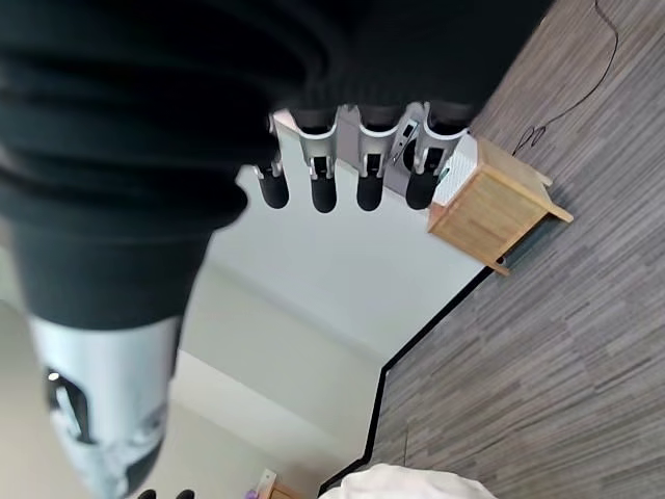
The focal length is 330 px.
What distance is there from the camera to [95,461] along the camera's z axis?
3.15 inches

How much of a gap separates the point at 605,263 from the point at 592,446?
521 millimetres

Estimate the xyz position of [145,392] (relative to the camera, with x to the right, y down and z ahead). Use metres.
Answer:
(-0.041, 0.030, 0.079)

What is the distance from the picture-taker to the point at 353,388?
1862 mm

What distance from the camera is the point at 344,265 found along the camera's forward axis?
5.813ft

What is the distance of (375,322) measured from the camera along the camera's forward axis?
1.897 meters

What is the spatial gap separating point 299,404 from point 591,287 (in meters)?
1.299

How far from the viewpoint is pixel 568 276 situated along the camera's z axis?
1080mm

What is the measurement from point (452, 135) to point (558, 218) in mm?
1454

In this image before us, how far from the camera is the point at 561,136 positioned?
1.515m

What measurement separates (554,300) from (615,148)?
0.601 m

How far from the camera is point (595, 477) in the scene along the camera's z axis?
2.341 ft

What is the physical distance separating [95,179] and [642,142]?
4.970 feet

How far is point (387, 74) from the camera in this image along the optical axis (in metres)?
0.070

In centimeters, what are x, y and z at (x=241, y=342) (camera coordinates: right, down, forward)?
(-39.9, 40.9, 174.0)

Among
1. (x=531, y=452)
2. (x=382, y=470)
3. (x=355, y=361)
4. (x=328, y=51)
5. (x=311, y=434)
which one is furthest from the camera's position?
(x=355, y=361)

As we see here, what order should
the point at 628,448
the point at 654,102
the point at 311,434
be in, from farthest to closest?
the point at 311,434
the point at 654,102
the point at 628,448

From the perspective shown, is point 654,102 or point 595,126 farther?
point 595,126

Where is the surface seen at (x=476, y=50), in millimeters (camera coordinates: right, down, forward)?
(33, -45, 68)

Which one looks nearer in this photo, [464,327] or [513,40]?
[513,40]

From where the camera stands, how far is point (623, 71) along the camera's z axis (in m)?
1.296

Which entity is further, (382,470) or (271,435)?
(271,435)

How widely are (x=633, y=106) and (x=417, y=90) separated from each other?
5.371 feet
